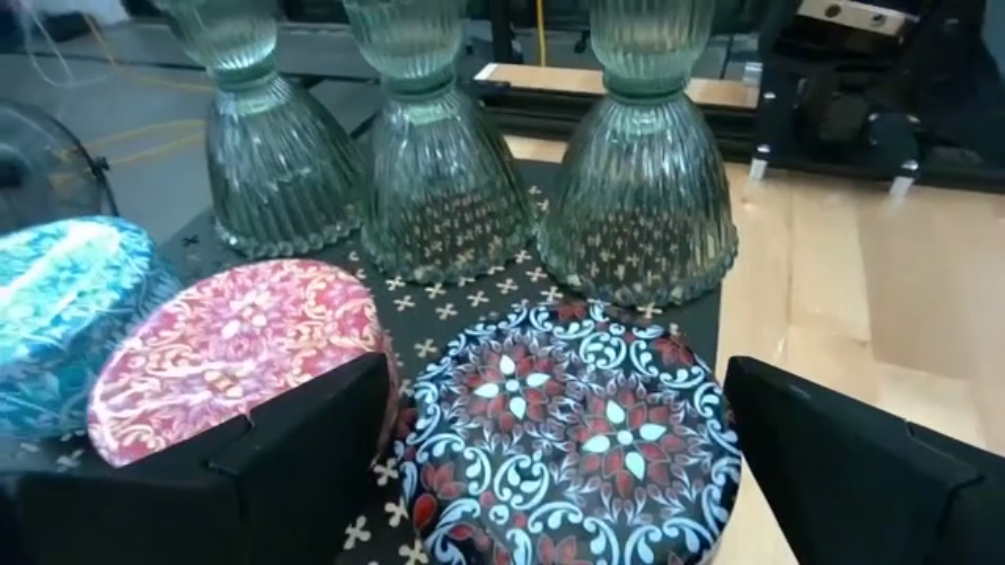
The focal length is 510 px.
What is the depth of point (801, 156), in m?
0.423
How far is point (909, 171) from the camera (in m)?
0.392
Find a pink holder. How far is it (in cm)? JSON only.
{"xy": [237, 353], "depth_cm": 11.3}
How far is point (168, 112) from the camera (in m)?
2.505
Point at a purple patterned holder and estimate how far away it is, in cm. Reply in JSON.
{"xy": [573, 432], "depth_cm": 9.3}
